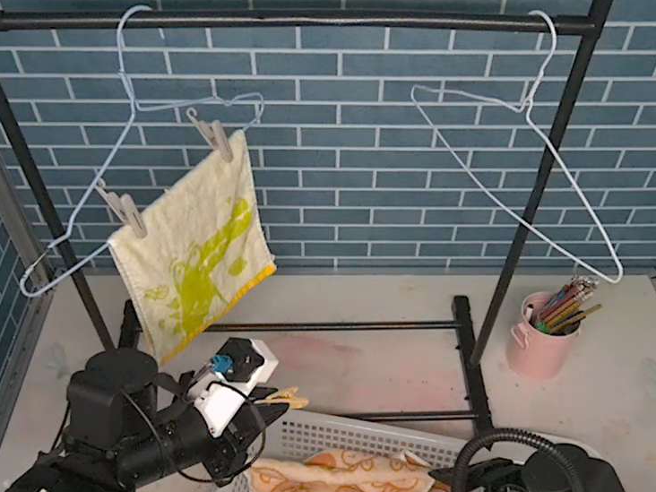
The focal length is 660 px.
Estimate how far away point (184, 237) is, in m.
0.82
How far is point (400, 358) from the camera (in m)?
1.12
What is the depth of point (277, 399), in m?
0.69
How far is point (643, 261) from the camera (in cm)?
126.7
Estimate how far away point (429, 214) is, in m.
1.17
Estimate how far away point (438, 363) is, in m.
1.10
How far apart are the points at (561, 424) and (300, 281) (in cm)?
52.2
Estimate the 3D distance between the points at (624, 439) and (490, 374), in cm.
22.4
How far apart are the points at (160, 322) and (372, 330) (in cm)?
39.2
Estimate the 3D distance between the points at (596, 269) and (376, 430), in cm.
35.2
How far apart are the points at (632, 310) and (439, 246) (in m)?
0.37
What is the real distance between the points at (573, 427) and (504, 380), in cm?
13.3
